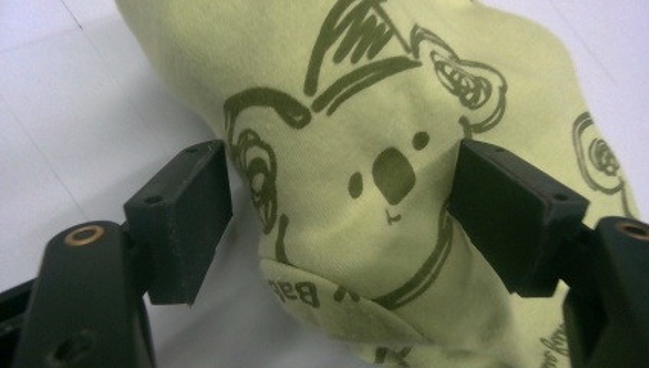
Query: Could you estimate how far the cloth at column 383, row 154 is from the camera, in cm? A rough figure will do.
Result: 8 centimeters
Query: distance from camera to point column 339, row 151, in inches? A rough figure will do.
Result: 3 inches
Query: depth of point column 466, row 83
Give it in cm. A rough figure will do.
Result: 8 centimeters
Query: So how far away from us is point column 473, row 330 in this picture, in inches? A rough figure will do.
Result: 3 inches
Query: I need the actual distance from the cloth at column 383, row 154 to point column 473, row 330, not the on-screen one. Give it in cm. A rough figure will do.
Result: 5 centimeters
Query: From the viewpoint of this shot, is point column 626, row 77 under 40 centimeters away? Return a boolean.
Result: true
